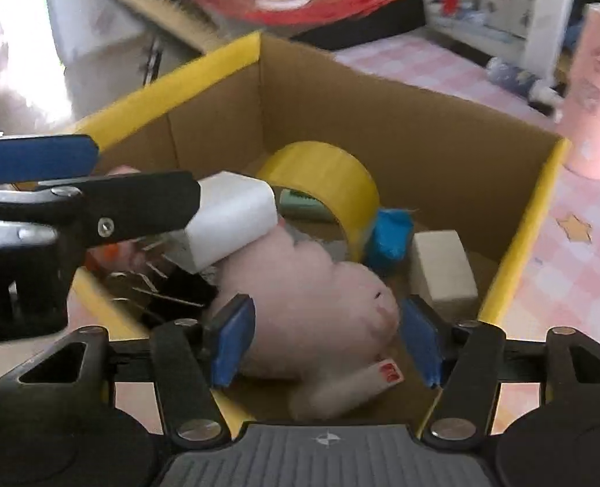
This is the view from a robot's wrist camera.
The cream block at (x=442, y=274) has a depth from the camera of 24.4cm.
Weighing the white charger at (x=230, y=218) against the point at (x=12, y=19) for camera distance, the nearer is the white charger at (x=230, y=218).
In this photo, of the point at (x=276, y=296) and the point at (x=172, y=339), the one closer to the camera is the point at (x=172, y=339).
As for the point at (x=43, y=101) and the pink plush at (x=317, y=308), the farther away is the point at (x=43, y=101).
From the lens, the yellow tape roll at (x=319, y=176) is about 23.3cm away.
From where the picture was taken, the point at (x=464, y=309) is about 23.9cm away.
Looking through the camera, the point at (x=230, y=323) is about 11.2cm away.
